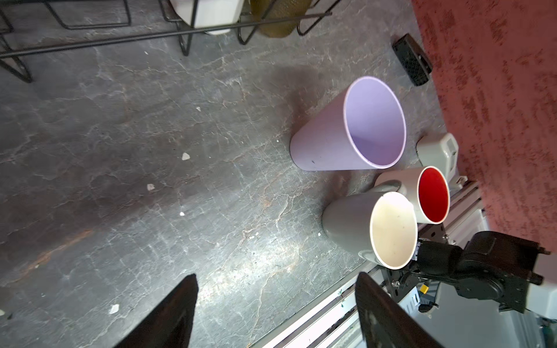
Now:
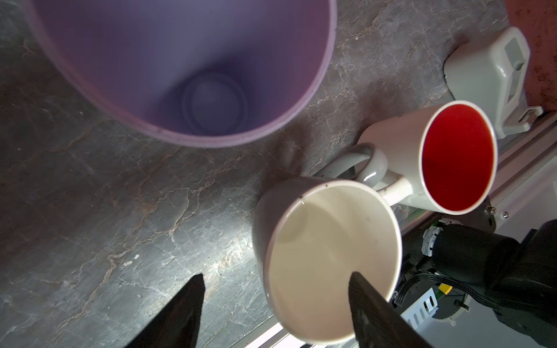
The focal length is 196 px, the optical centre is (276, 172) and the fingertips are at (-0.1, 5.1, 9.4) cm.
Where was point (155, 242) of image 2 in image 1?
[267, 226]
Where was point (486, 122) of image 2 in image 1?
[444, 178]
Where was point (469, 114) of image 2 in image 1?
[436, 174]
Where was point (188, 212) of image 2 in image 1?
[286, 210]
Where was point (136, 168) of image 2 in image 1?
[264, 178]
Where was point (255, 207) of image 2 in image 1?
[321, 212]
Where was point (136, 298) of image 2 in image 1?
[252, 262]
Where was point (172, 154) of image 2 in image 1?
[282, 173]
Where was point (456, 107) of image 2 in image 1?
[431, 169]
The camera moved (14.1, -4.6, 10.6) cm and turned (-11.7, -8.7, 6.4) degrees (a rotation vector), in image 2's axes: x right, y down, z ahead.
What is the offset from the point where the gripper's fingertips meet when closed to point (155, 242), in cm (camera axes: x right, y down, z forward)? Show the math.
In image 1: (267, 226)
Lens distortion: small
Without the rotation = (267, 226) rotated by (11.7, 8.7, -6.4) degrees = (300, 184)
Disparity in x = 300 - 155 = 145 px
Pixels from centre = 300 - 276 = 24 px
Depth = (focal length * move right - pixels from centre * move ahead) / disparity = (196 * 14.1 - 24 * 10.6) / 145 = (2763.6 - 254.4) / 145 = 2509.2 / 145 = 17.3 cm
Right of the camera ≈ -10.7 cm
Down from the camera ≈ 5.7 cm
Offset = (right, down, depth) - fingertips = (-10.7, 5.7, 17.3) - (-0.1, 5.1, 9.4) = (-10.6, 0.6, 7.9) cm
Between the fingers? no
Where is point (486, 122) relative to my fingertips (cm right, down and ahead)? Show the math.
In image 1: (444, 178)
Lens distortion: small
Without the rotation = (444, 178) rotated by (11.7, 8.7, -6.4) degrees = (507, 111)
Disparity in x = 507 - 486 = 21 px
Pixels from centre = 507 - 276 = 231 px
Depth = (focal length * move right - pixels from centre * move ahead) / disparity = (196 * 14.1 - 231 * 10.6) / 21 = (2763.6 - 2448.6) / 21 = 315 / 21 = 15.0 cm
Right of the camera ≈ 16.2 cm
Down from the camera ≈ -3.5 cm
Offset = (right, down, depth) - fingertips = (16.2, -3.5, 15.0) - (-0.1, 5.1, 9.4) = (16.3, -8.6, 5.6) cm
Between the fingers? no
